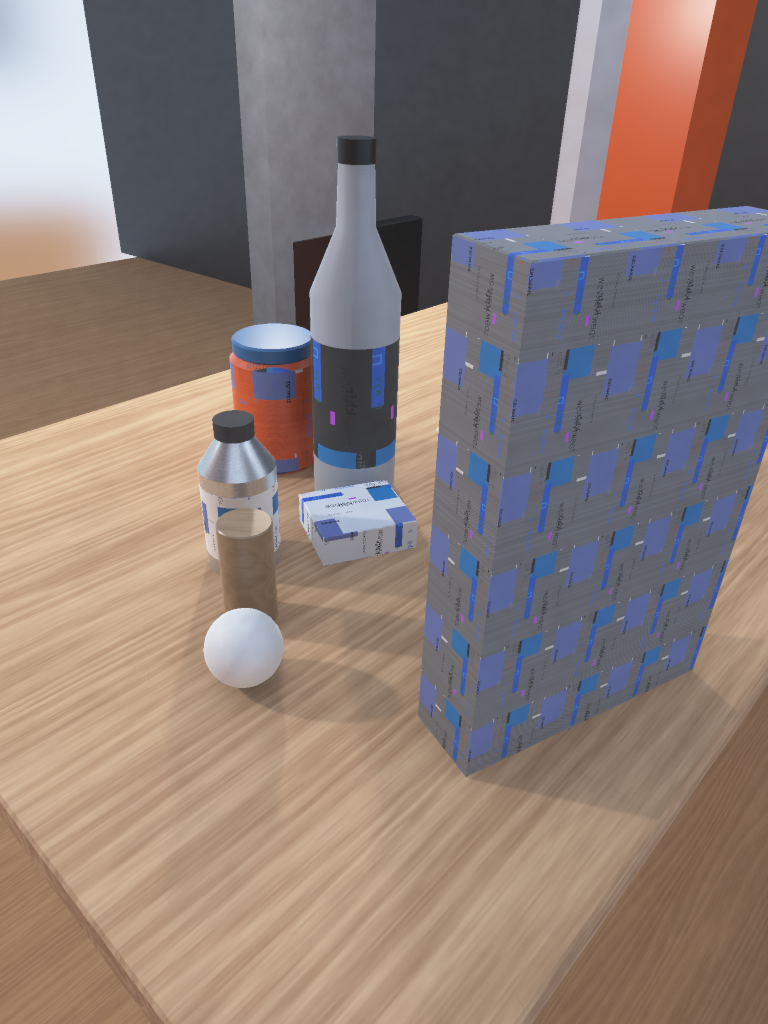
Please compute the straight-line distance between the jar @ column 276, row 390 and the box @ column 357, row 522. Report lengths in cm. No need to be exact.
16 centimeters
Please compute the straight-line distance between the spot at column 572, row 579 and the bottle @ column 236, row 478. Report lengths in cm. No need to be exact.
26 centimeters
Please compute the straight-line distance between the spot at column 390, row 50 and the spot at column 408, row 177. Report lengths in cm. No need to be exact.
53 centimeters
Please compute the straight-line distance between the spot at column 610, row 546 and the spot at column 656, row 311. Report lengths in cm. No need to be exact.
13 centimeters
